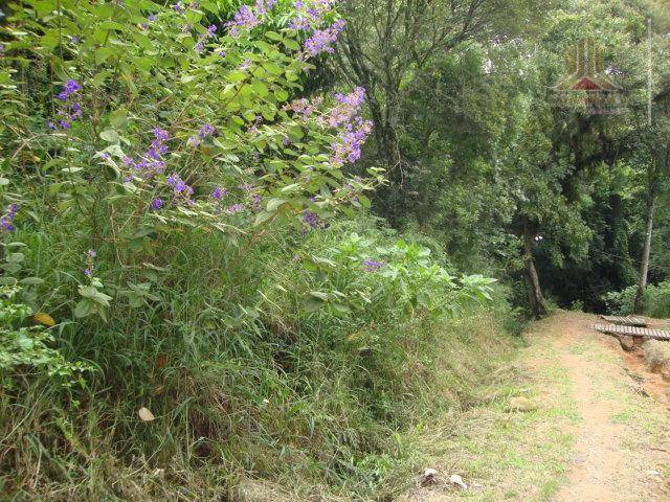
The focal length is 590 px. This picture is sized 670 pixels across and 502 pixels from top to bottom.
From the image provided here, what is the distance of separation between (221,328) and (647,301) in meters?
17.5

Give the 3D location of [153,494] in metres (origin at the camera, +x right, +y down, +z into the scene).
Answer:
(-0.84, 1.12, 2.74)

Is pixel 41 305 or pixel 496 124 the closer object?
pixel 41 305

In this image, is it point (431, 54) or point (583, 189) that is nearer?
point (431, 54)

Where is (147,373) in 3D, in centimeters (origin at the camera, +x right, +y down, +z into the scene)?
(-94, 62, 298)

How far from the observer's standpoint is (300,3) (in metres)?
3.50

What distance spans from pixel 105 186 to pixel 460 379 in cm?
432

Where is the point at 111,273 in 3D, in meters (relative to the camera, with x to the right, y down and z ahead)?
(-1.08, 0.11, 2.86)

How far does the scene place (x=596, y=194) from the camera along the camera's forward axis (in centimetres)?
2003

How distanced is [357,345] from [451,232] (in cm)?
750

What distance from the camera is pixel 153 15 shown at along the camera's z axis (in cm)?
344

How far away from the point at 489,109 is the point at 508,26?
152 cm

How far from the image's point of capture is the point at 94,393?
9.07ft

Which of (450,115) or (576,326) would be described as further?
(576,326)

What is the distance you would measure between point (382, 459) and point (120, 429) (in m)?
1.77

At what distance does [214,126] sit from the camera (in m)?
3.07

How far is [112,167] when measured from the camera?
8.35ft

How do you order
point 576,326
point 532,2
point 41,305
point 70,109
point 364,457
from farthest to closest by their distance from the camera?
point 576,326 > point 532,2 > point 364,457 > point 70,109 > point 41,305

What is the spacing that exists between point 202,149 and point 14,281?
1.08m

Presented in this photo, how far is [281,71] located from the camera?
9.43ft

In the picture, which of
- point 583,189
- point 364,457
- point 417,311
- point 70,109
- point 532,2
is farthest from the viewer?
point 583,189

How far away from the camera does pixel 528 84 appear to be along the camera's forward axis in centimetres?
1180

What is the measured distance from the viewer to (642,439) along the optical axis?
4.60 meters
